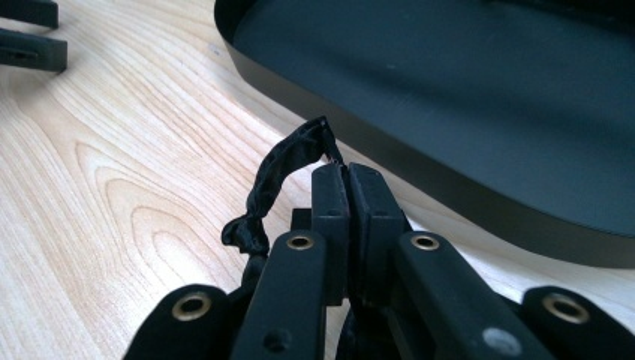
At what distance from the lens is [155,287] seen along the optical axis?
0.476 ft

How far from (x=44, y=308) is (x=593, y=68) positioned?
0.960 ft

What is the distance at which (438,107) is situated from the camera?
0.558 feet

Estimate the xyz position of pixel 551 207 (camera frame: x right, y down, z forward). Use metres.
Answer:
(0.098, 0.012, 0.134)

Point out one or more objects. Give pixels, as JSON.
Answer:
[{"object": "crumpled black fabric strap", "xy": [273, 183]}]

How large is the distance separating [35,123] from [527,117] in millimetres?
301

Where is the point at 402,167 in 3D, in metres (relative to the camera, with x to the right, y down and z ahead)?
(0.038, -0.006, 0.145)

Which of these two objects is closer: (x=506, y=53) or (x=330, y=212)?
(x=330, y=212)

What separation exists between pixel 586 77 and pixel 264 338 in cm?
20.1

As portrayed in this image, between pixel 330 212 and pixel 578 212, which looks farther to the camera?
pixel 578 212

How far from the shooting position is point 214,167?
176 mm

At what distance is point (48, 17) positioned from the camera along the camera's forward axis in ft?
0.916

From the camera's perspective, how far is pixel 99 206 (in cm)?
17.4

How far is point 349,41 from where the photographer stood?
8.22 inches

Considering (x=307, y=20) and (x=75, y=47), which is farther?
(x=75, y=47)

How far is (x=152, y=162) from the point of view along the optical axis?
185mm

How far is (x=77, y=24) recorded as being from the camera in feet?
0.935

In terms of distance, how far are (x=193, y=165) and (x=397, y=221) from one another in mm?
134
